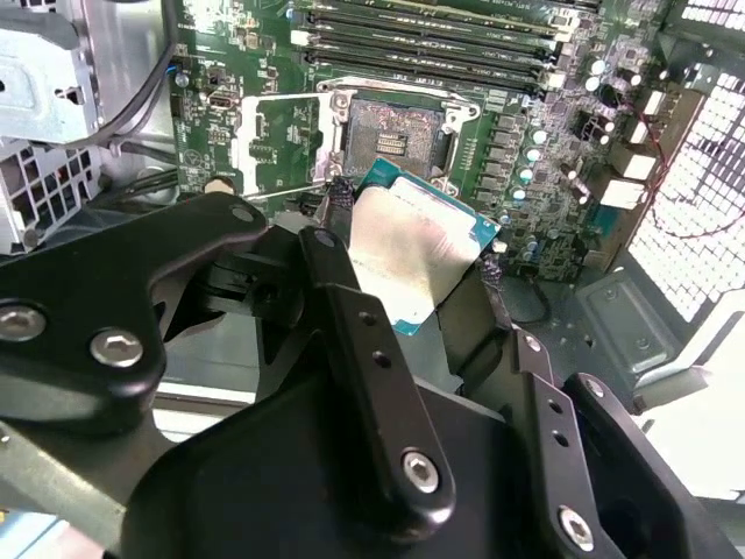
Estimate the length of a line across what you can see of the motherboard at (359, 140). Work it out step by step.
Physical span ≈ 30.2 cm
Edge pixels: (176, 140), (648, 140)
Apparent span = 648 − 176 = 472 px
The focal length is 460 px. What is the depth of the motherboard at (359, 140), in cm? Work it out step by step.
Distance from the camera = focal length × physical span / apparent span = 460 × 30.2 / 472 = 29.4 cm
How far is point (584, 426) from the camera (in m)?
0.105
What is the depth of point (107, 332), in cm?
6.2
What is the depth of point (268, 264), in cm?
10.2
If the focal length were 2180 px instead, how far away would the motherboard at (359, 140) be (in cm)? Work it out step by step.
Distance from the camera = focal length × physical span / apparent span = 2180 × 30.2 / 472 = 139.5 cm
